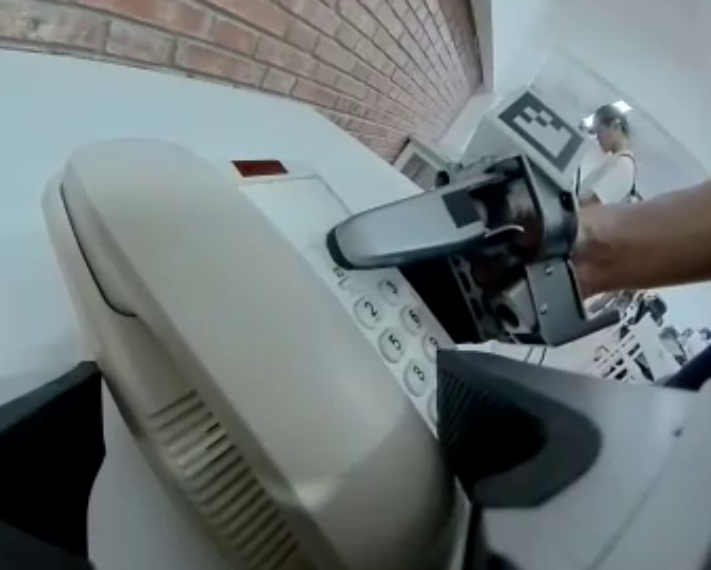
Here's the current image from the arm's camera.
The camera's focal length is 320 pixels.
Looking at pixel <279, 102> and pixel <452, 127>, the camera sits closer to pixel <279, 102>.
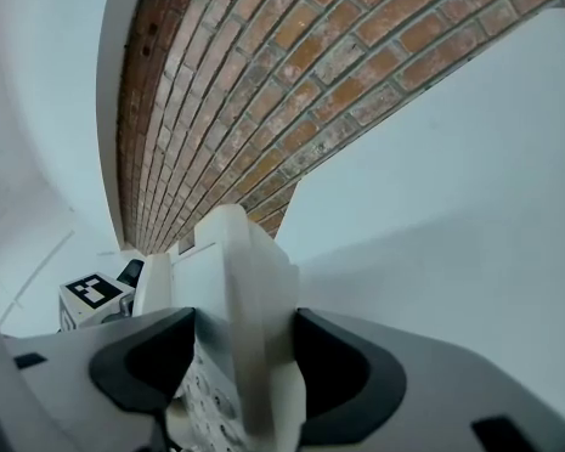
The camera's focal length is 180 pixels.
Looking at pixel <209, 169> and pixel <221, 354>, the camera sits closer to pixel <221, 354>.
